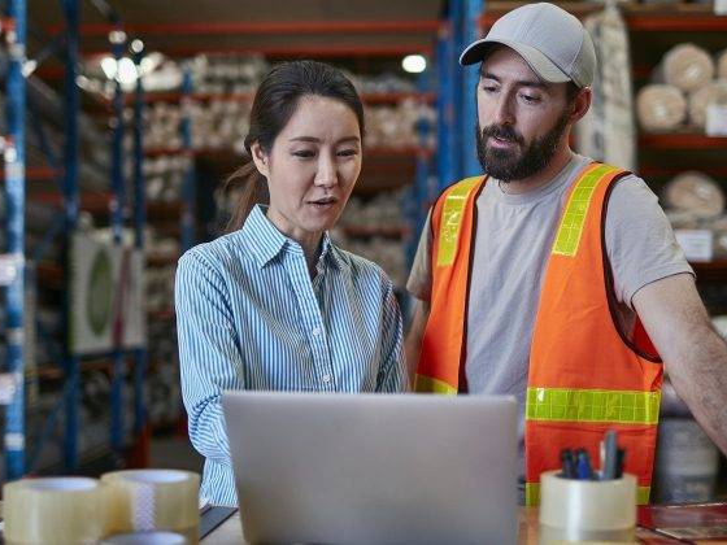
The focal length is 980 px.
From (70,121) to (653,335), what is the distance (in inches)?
176

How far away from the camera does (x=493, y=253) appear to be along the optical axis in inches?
88.1

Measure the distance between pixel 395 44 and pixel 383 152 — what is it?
1041 millimetres

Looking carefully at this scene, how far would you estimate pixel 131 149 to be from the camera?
7.92m

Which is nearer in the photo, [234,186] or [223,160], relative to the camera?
[234,186]

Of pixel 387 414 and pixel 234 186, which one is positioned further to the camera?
pixel 234 186

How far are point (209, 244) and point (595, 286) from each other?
2.64 feet

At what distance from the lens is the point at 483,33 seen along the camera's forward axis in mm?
4041

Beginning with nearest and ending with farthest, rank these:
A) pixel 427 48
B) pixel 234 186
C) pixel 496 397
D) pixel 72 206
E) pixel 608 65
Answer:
pixel 496 397
pixel 234 186
pixel 608 65
pixel 72 206
pixel 427 48

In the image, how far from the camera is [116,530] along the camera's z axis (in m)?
1.08

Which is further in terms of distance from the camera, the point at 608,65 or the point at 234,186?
the point at 608,65

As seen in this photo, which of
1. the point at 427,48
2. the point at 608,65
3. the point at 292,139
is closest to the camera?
the point at 292,139

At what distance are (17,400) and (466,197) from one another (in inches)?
120

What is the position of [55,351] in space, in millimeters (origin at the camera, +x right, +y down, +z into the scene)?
(-1758, 448, 5588)

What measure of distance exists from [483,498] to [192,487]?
0.34m

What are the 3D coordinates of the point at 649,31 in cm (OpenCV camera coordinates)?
(129, -108, 437)

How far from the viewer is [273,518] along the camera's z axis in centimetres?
121

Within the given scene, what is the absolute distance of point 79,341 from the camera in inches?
223

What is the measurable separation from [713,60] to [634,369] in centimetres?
279

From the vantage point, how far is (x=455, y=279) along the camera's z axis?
7.41 feet

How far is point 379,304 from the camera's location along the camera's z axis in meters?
2.02

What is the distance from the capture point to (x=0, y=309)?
15.9ft

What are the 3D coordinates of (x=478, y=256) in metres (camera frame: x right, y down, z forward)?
(0.27, -0.04, 2.27)
